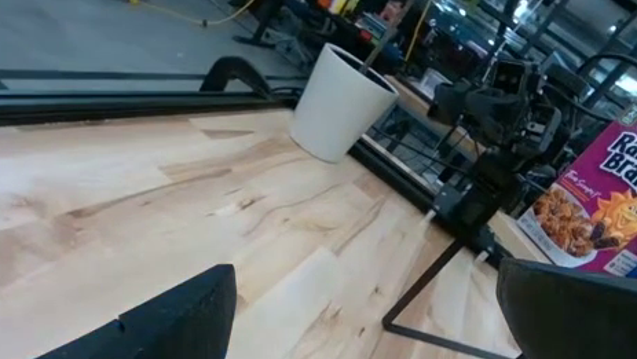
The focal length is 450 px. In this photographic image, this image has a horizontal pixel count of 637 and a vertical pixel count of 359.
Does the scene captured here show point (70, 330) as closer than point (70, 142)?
Yes

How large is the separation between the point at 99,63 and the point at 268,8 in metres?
2.38

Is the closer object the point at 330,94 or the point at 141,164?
the point at 141,164

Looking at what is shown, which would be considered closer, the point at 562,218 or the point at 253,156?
the point at 562,218

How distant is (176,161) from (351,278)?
216mm

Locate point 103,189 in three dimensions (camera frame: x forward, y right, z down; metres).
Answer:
(0.356, -0.171, 0.008)

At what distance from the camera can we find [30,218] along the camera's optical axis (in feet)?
0.95

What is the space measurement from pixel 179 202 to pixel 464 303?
0.38 metres

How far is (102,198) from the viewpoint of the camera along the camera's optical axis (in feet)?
1.14

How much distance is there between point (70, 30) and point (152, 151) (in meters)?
2.59

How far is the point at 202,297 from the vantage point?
0.282 ft

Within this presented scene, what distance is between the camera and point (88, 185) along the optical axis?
0.35 meters

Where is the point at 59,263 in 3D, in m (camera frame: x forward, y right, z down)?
(0.272, -0.159, 0.052)

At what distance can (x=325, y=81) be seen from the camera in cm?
64.8

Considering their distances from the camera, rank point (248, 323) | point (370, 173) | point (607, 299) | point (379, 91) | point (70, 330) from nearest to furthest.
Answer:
1. point (607, 299)
2. point (70, 330)
3. point (248, 323)
4. point (379, 91)
5. point (370, 173)

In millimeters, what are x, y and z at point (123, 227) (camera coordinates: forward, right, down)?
(332, -146, 36)

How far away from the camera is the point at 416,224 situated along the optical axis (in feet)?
2.34

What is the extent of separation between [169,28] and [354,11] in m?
1.65

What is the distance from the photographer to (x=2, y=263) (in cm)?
24.9

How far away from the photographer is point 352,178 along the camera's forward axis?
0.73 metres

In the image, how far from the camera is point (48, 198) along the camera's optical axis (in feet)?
1.03

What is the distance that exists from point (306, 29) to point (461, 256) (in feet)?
13.21

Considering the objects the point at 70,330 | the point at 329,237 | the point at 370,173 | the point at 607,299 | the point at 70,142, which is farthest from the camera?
the point at 370,173
